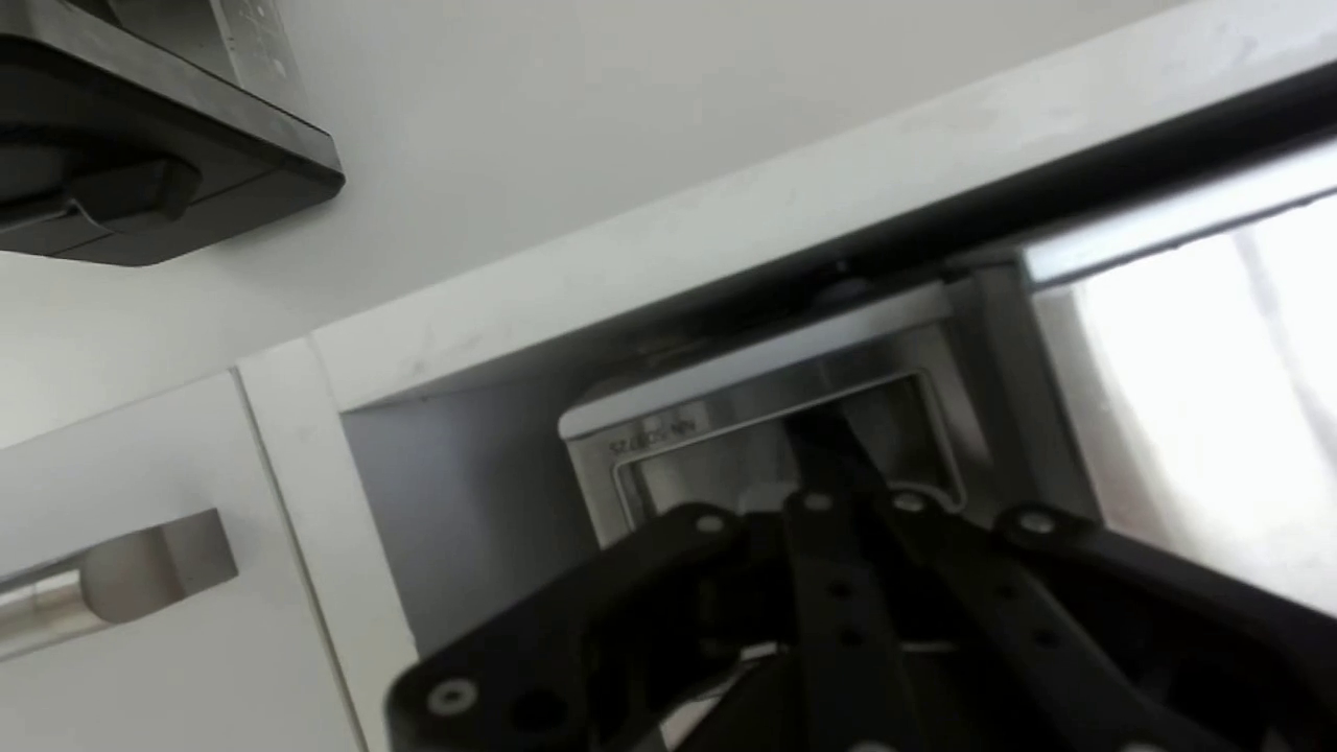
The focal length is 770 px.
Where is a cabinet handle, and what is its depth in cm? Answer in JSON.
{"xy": [99, 588], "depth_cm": 14.0}
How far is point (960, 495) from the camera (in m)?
0.155
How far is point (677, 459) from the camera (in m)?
0.162
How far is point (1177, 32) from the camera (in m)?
0.136
